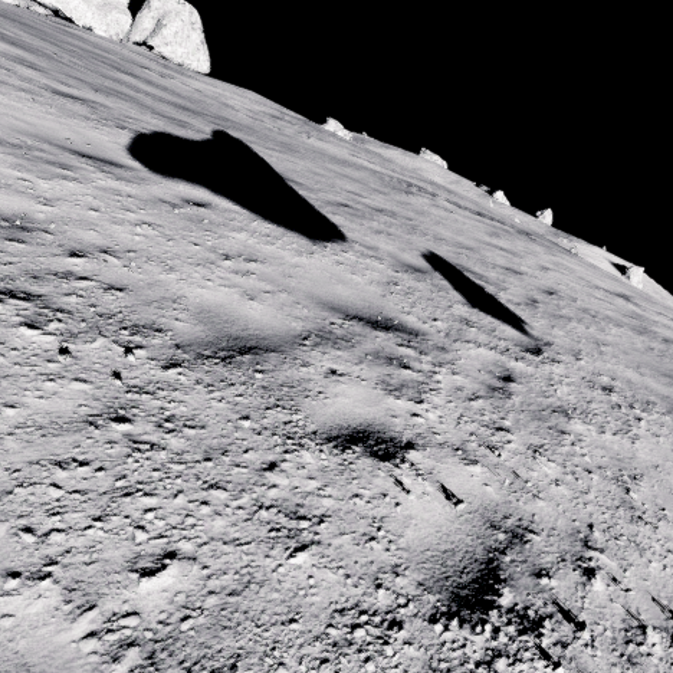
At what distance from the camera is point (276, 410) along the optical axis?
113 inches

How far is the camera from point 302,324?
4.03m

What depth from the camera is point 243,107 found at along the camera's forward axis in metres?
18.3

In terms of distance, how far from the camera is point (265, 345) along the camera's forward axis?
3.50 meters

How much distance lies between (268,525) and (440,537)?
950 millimetres

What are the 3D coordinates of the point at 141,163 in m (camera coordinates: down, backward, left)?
(-2.23, -6.38, 2.51)

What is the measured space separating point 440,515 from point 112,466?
1712 millimetres

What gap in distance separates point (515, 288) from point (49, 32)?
15.1m

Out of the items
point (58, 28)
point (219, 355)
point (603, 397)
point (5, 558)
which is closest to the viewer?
point (5, 558)

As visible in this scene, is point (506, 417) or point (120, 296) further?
point (506, 417)

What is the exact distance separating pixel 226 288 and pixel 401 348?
1670 millimetres

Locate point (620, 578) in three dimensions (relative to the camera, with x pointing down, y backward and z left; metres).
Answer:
(1.46, -2.56, -1.72)

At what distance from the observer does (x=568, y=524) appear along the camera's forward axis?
2.86m

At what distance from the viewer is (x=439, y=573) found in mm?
2181

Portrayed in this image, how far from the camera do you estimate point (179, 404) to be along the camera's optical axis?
2619 millimetres

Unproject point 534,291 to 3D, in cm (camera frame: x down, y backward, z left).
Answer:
(-89, -900, -398)

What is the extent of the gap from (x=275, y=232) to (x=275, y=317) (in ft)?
7.63

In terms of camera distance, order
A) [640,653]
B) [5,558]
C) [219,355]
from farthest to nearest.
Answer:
[219,355], [640,653], [5,558]

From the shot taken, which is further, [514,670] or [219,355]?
[219,355]

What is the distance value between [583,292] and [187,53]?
50994 millimetres

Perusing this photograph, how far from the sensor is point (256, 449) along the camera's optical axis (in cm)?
252

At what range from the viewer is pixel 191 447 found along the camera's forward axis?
2.37 metres

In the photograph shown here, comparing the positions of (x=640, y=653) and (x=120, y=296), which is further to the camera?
(x=120, y=296)
